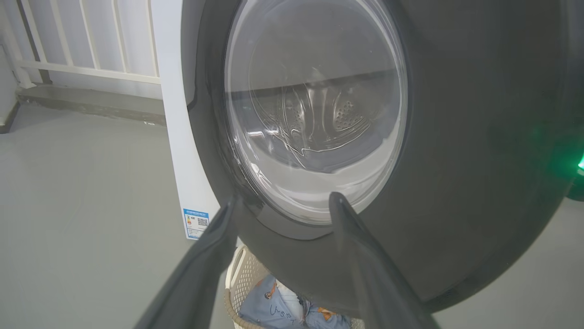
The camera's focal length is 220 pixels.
Q: Guess how far the surface at (89,27) is from the lens.
A: about 114.6cm
Q: How much further away from here is the surface at (135,118) than the surface at (163,259)?
A: about 70.3cm
Q: depth from camera for the surface at (78,169)
A: about 86.8cm
Q: Report the depth difference of the surface at (57,57) with respect to the surface at (109,283).
A: about 70.1cm
Q: Depth reading at the surface at (141,273)?
A: about 56.4cm
Q: Now find how far the surface at (163,259) is from the surface at (89,27).
A: about 138.7cm
